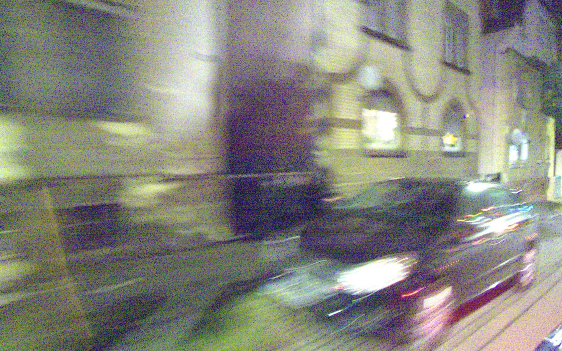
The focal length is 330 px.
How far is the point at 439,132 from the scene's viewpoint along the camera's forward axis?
11066 mm

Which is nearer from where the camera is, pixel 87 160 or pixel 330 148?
pixel 87 160

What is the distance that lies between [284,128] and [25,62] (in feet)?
19.0

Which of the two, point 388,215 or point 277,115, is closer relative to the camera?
point 388,215

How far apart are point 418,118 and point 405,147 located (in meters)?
1.15

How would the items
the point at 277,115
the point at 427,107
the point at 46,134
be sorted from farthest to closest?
the point at 427,107 → the point at 277,115 → the point at 46,134

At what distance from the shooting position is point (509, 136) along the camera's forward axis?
15355mm

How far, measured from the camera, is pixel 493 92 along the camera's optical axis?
15.5 m

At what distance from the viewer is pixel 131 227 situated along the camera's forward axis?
4941 millimetres

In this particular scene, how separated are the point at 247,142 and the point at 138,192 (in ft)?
18.4

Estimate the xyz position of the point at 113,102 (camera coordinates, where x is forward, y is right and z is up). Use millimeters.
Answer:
(5024, -2502, 1052)

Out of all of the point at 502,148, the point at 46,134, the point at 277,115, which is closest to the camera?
the point at 46,134

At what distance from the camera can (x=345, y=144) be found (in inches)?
317

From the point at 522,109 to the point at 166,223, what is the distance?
18.0 meters

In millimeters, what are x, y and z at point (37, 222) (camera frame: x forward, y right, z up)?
(4239, -3049, -563)

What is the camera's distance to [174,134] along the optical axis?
5.41 m

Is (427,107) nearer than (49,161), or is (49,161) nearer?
(49,161)

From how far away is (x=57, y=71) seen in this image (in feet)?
14.9

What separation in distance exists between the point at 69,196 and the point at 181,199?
1.53 m

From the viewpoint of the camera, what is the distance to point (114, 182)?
4.79 metres

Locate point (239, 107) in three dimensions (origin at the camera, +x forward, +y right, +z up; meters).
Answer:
(10.62, -1.32, 2.10)

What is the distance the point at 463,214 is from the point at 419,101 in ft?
23.7

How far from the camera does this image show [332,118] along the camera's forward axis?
7.75 m
